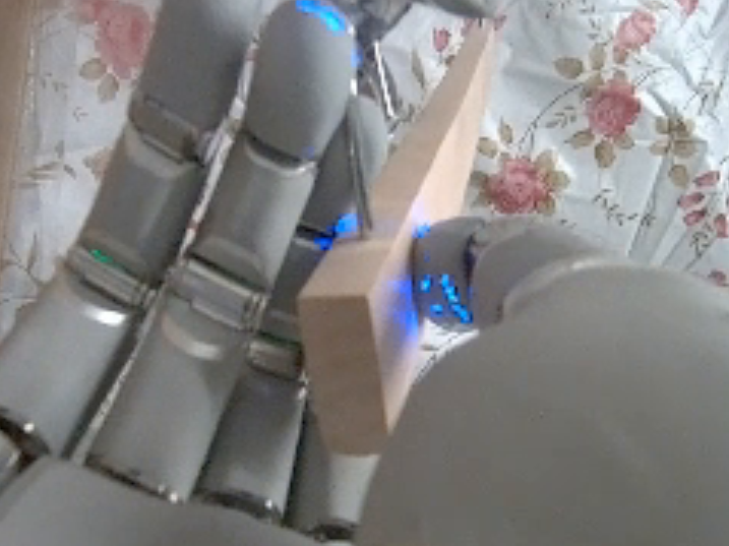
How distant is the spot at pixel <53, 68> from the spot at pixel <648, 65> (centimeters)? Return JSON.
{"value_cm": 54.4}
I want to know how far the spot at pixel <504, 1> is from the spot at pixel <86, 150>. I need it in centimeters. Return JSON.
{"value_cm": 40.3}
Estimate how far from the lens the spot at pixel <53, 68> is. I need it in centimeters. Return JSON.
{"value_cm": 60.4}
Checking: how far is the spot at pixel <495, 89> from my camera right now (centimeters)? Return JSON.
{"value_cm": 68.0}
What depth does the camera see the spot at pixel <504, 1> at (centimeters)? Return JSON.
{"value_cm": 65.9}
